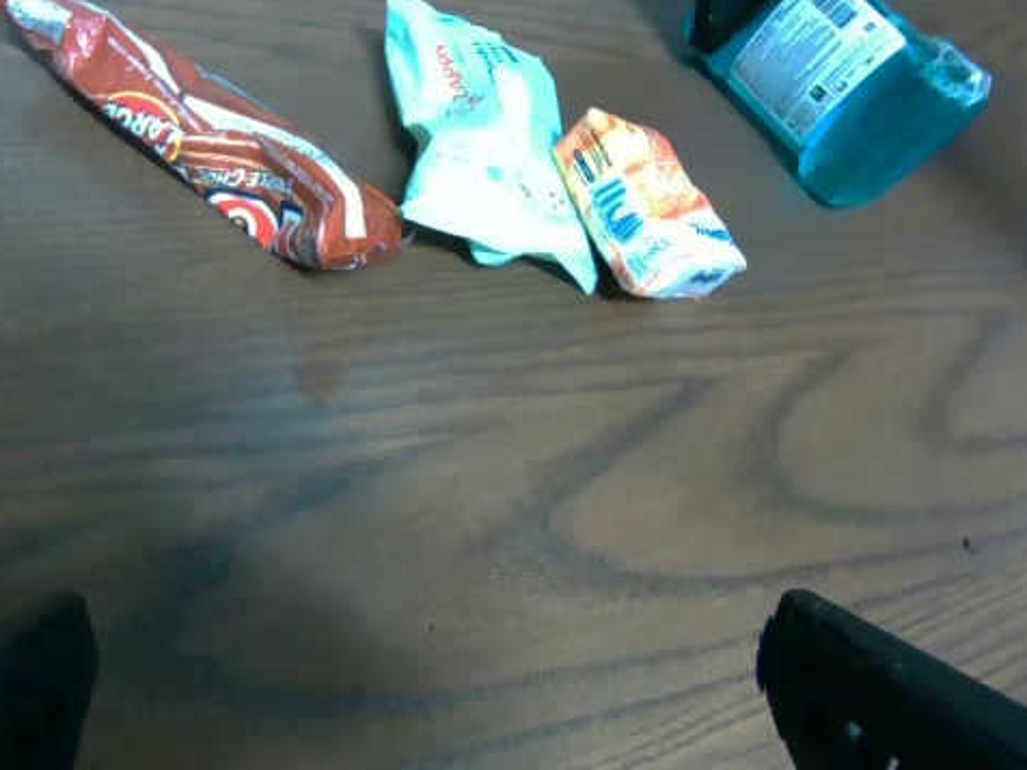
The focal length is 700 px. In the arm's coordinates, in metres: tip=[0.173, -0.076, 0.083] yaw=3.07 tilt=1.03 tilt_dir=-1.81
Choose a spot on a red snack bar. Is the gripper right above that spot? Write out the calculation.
Red snack bar: at (320, 218)
Going straight down, the gripper lands at: (312, 712)
Gap right in the image ~ -0.015 m
Gap up in the image ~ 0.135 m
Image right, in the arm's axes = (cos(yaw), sin(yaw)) = (cos(3.07), sin(3.07)) = (-0.997, 0.072)
Image up, in the arm's axes = (-sin(yaw), cos(yaw)) = (-0.072, -0.997)
Move = gap right * image right + gap up * image up = -0.015 * (-0.997, 0.072) + 0.135 * (-0.072, -0.997) = (0.005, -0.136) m
Goal = tip + move = (0.173, -0.076) + (0.005, -0.136) = (0.178, -0.212) m
Length of the move = sqrt(0.005**2 + (-0.136)**2) = 0.136 m
Lined up (within 0.02 m)? 0.136 >= 0.02, so no
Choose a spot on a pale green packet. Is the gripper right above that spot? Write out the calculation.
Pale green packet: at (473, 87)
Going straight down, the gripper lands at: (312, 712)
Gap right in the image ~ 0.037 m
Gap up in the image ~ 0.216 m
Image right, in the arm's axes = (cos(yaw), sin(yaw)) = (cos(3.07), sin(3.07)) = (-0.997, 0.072)
Image up, in the arm's axes = (-sin(yaw), cos(yaw)) = (-0.072, -0.997)
Move = gap right * image right + gap up * image up = 0.037 * (-0.997, 0.072) + 0.216 * (-0.072, -0.997) = (-0.052, -0.213) m
Goal = tip + move = (0.173, -0.076) + (-0.052, -0.213) = (0.121, -0.289) m
Length of the move = sqrt((-0.052)**2 + (-0.213)**2) = 0.219 m
Lined up (within 0.02 m)? 0.219 >= 0.02, so no
